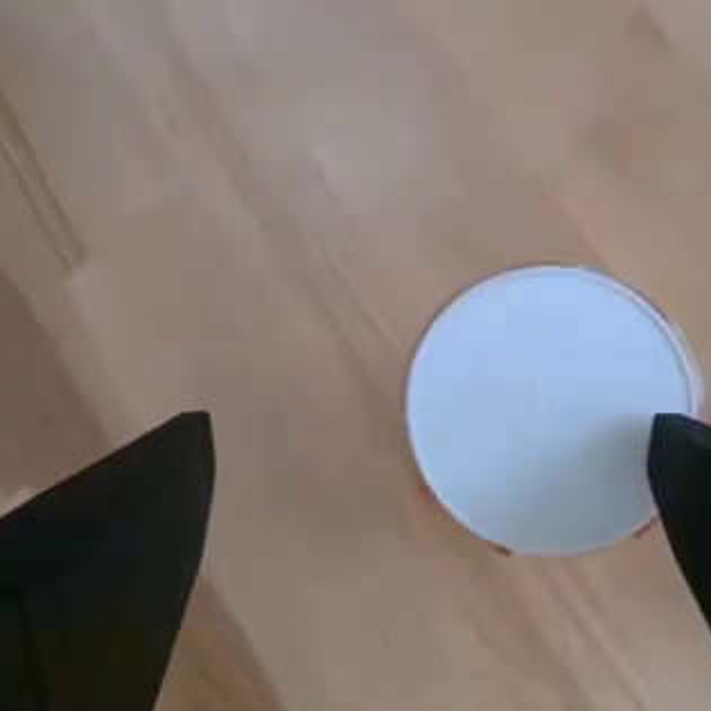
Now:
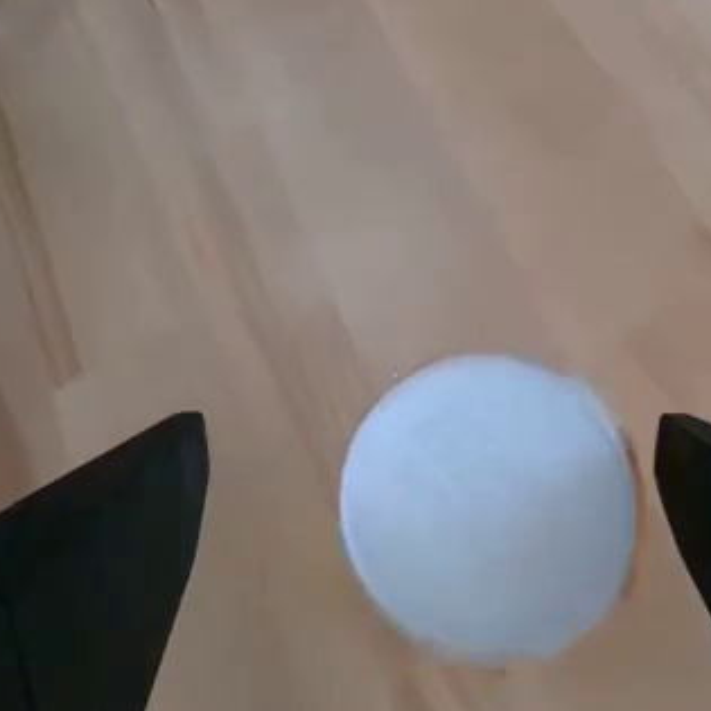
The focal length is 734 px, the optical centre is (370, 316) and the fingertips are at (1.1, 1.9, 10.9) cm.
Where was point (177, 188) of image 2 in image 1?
[146, 72]
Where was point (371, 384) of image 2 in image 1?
[374, 253]
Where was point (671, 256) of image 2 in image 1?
[617, 47]
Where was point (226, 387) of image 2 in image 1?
[228, 255]
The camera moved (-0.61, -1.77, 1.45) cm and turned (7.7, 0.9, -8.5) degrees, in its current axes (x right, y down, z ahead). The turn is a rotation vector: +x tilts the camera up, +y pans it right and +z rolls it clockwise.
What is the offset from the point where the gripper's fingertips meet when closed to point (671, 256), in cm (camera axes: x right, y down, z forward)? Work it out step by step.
In image 1: (617, 47)
Lens distortion: small
Corrected for the turn = (617, 47) rotated by (-7.7, -0.9, 8.5) degrees = (624, 191)
Shift in y = 191 - 256 = -65 px
Pixels from centre = 191 - 316 = -125 px
Depth = (focal length * move down - pixels from centre * move ahead) / shift = (734 * (-1.77) - (-125) * 1.45) / (-65) = (-1299.18 - (-181.25)) / (-65) = -1117.93 / (-65) = 17.2 cm
Right of the camera = (x - centre x) * depth / focal length = (671 - 370) * 17.2 / 734 = 7.1 cm
Down from the camera = (y - centre y) * depth / focal length = (256 - 316) * 17.2 / 734 = -1.4 cm
Offset = (right, down, depth) - fingertips = (7.1, -1.4, 17.2) - (1.1, 1.9, 10.9) = (6.0, -3.3, 6.3) cm
Between the fingers? no
